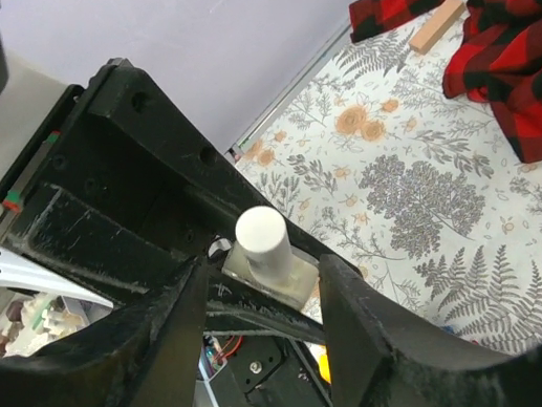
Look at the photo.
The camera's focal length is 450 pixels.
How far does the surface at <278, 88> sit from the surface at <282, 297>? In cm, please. Close to 65.6 cm.
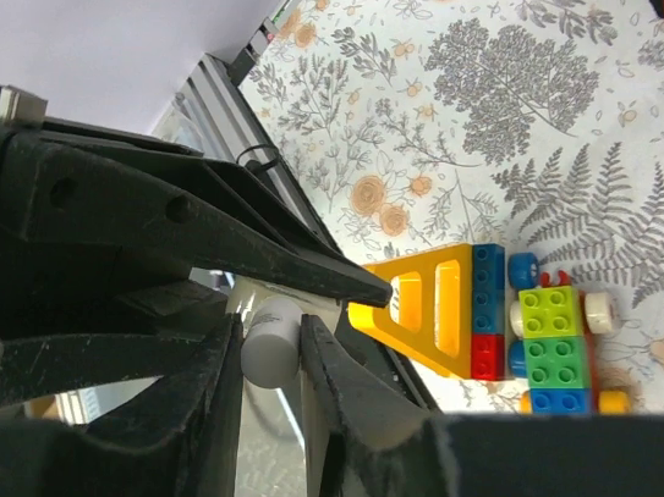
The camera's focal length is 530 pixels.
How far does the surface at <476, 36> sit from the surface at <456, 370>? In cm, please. Close to 29.0 cm.
